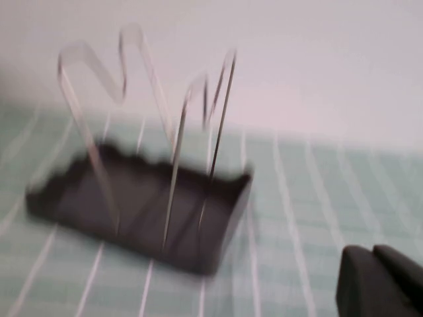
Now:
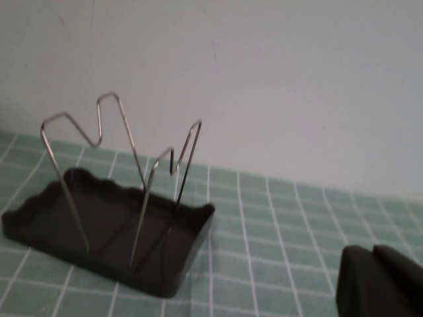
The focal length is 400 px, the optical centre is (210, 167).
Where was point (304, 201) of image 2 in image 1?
[351, 169]
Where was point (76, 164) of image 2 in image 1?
[102, 139]
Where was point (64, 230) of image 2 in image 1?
[91, 206]
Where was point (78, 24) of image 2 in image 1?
out of view
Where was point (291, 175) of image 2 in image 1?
[334, 142]
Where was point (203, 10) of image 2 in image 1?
out of view
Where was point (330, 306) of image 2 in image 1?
hidden
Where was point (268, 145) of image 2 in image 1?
[308, 109]
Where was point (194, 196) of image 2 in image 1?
[229, 167]
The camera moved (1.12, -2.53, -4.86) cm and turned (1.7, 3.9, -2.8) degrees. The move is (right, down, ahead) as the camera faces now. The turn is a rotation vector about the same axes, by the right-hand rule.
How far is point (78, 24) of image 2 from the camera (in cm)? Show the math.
Same point in image 1: out of view, so can't triangulate
Estimated depth ≈ 52.1 cm
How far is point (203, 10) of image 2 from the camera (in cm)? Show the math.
Same point in image 1: out of view, so can't triangulate
Estimated depth ≈ 50.9 cm
